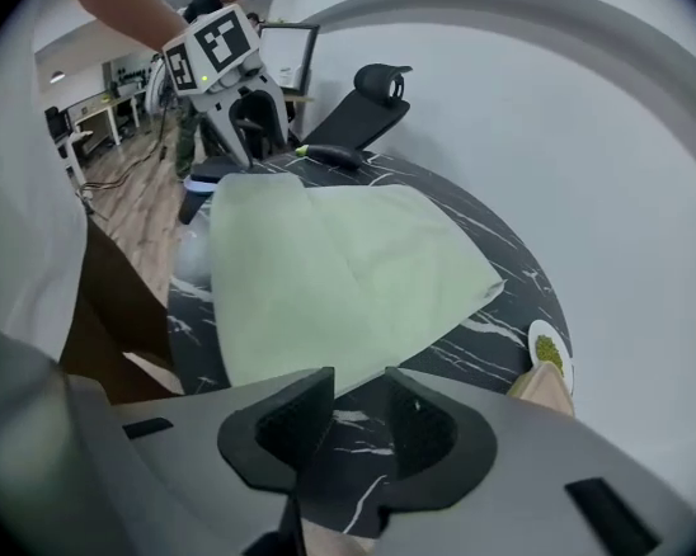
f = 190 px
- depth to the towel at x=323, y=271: 0.227 metres
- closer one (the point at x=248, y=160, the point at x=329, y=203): the point at x=248, y=160
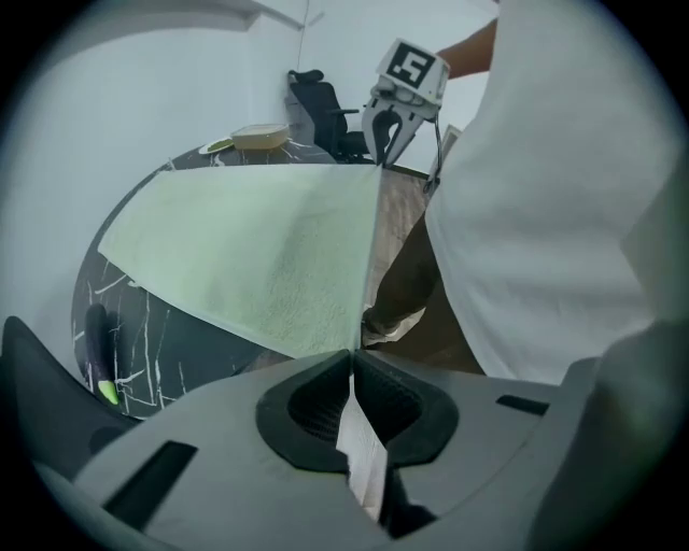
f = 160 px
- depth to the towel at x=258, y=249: 0.188 metres
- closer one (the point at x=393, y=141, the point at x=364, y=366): the point at x=364, y=366
